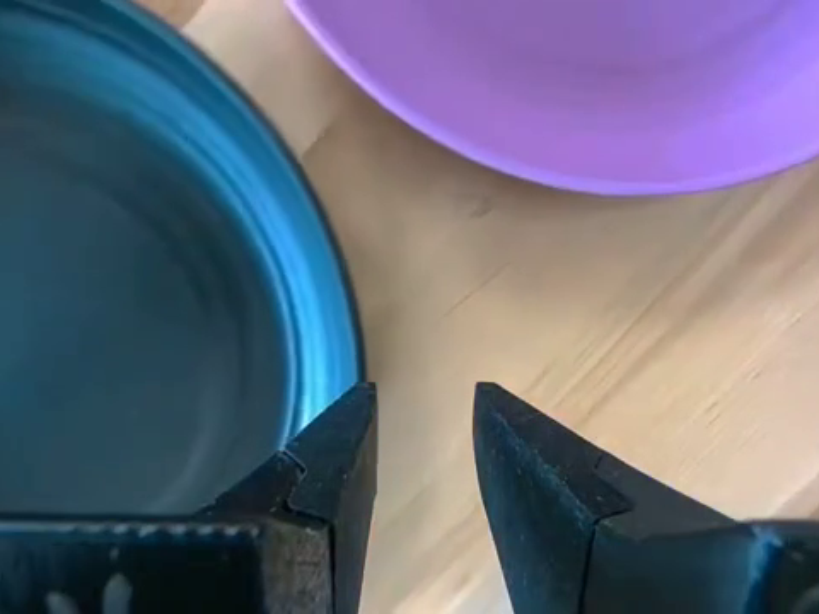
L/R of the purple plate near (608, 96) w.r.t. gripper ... right
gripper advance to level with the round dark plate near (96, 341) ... 4.3 cm
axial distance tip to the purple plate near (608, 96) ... 5.8 cm
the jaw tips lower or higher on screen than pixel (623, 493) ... higher
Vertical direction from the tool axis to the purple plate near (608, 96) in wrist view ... up
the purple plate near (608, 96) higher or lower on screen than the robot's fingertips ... higher
